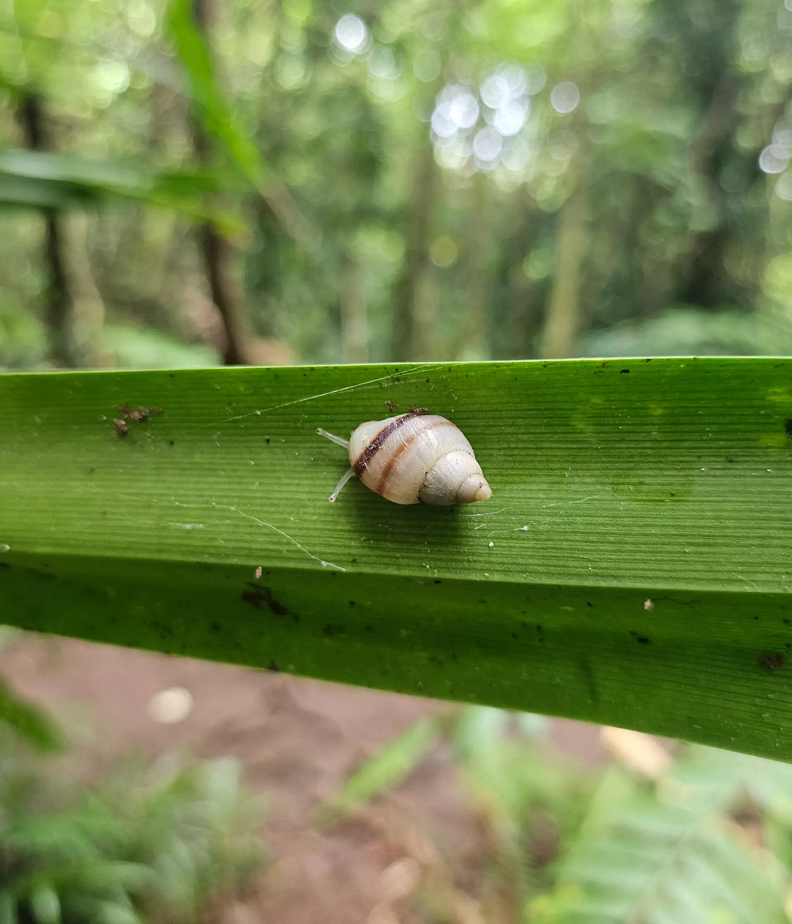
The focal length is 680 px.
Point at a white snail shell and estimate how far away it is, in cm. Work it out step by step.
Position in the image: (418, 460)
Endpoints: (325, 434), (486, 480)
Span in pixels = √((486 - 325)² + (480 - 434)²) = 167 px
Real span ≈ 2.0 cm
Distance = focal length × real span / span in pixels = 680 × 2.0 / 167 = 8.1 cm
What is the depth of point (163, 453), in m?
0.08
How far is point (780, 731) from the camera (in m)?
0.07
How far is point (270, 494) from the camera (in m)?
0.08
